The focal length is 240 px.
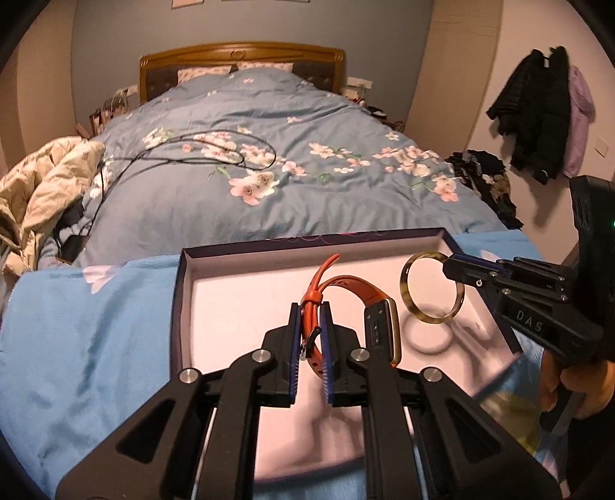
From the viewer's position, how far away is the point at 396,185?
24.47 inches

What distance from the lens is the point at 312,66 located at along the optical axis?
1.58 metres

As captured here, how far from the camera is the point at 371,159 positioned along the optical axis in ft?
2.38

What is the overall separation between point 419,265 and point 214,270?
0.741 feet

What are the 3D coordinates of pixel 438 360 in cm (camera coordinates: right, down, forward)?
(12.0, 10.3, 17.8)

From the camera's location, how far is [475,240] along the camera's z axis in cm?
31.6

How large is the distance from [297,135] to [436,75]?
1.91 m

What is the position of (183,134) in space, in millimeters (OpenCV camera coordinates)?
(-349, -319, 539)

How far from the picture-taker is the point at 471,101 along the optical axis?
1291 millimetres

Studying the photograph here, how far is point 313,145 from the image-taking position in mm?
769

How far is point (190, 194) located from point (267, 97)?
3.352ft

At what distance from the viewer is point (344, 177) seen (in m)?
0.61

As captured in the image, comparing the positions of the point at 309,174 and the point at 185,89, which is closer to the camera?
the point at 309,174

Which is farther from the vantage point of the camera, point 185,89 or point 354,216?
point 185,89

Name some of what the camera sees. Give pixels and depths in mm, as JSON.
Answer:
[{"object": "open box", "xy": [184, 292], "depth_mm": 178}, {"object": "orange watch", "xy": [346, 300], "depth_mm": 214}]

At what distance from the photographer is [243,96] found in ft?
3.47

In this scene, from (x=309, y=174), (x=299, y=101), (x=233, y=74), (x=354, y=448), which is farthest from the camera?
(x=233, y=74)

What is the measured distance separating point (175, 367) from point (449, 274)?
222mm
